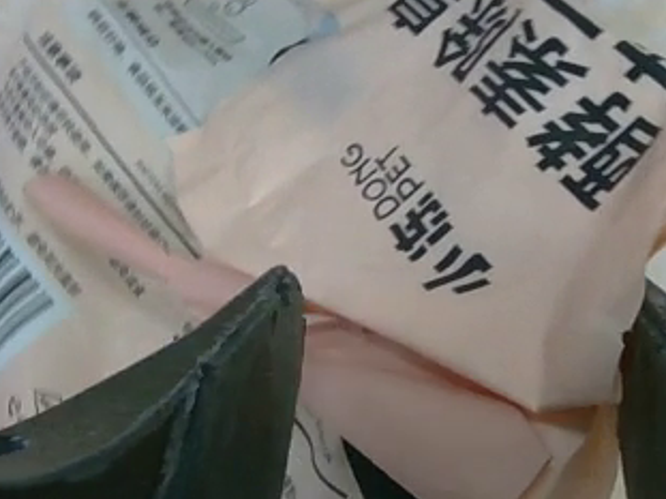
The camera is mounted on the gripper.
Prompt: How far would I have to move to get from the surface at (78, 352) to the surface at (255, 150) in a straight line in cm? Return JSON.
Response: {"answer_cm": 7.8}

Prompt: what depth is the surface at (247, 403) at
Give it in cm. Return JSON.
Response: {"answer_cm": 11.3}

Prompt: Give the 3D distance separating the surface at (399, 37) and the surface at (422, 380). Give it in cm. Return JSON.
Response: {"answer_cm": 8.6}

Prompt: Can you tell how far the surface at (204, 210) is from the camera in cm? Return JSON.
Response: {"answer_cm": 20.0}

